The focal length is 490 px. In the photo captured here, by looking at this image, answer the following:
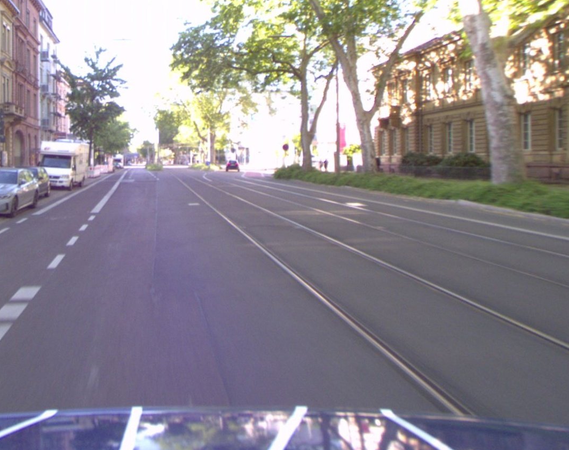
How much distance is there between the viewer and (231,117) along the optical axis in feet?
259

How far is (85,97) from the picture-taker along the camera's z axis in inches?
1828

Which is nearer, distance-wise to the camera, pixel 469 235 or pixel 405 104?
pixel 469 235

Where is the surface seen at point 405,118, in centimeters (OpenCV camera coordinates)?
(943, -931, 4565)

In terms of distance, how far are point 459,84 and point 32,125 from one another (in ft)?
111

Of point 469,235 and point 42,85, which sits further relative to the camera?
point 42,85

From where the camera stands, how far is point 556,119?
3191 centimetres

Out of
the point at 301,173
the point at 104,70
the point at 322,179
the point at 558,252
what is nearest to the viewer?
the point at 558,252

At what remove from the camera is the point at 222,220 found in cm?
1325

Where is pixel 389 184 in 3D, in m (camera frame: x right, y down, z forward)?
(4.23, -1.98, 24.40)

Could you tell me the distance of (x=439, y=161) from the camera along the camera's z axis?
3897 centimetres

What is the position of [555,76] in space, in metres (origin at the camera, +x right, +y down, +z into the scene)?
(13.85, -8.39, 31.38)

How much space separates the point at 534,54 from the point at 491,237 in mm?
24945

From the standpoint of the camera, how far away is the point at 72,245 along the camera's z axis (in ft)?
30.1

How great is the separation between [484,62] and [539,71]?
55.8ft

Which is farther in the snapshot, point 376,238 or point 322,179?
point 322,179

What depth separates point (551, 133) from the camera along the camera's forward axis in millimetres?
32071

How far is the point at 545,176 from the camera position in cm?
3256

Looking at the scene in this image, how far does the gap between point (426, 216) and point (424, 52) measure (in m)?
31.3

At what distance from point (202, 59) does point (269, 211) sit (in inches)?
958

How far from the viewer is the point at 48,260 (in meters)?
7.79

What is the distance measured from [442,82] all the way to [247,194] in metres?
24.8

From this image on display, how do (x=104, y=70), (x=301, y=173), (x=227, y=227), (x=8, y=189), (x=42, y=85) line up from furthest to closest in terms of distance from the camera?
(x=104, y=70) > (x=42, y=85) > (x=301, y=173) > (x=8, y=189) > (x=227, y=227)
